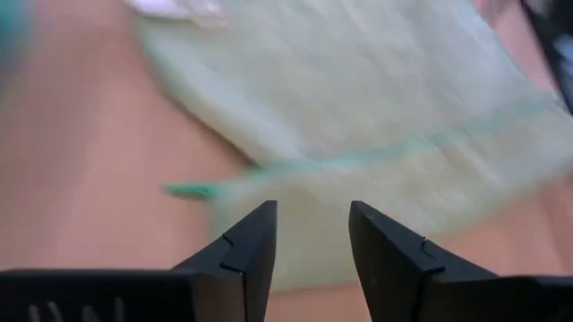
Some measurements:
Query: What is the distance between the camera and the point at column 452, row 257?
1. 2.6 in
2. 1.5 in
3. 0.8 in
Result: 1.
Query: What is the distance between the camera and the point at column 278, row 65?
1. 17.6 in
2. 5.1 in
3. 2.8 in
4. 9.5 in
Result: 4.
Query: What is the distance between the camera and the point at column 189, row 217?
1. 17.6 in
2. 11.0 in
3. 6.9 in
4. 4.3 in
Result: 3.
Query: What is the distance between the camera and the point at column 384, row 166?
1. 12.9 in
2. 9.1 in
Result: 2.
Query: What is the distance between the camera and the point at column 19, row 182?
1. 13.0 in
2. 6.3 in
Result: 2.
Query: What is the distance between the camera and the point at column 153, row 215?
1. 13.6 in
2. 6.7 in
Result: 2.
